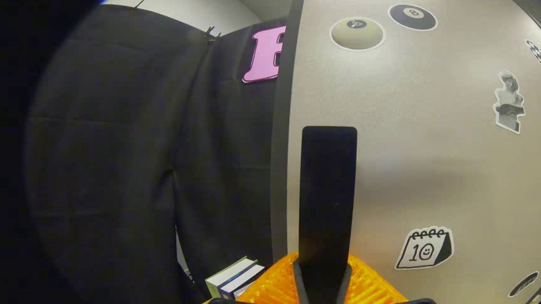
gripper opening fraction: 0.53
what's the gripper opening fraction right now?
0.53
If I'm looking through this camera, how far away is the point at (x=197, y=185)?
31.3 in.
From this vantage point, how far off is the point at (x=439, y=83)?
3.9 in.
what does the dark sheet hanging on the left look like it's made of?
It looks like black fabric, with visible folds and creases.
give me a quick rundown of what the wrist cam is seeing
A light grey panel with stickers on it, including an 8-ball and a calendar page showing 10, fills the right side. Black cloth hangs on the left with a pink letter near the top, and a few light-coloured books or boxes sit low down. A dark upright piece and some bright orange ridged material are at the bottom centre.
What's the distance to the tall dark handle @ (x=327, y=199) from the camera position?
3.9 in.
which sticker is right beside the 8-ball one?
The round, pale yellowish ball sticker is next to the 8-ball sticker.
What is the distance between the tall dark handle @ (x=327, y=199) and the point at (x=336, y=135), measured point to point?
1.5 in.
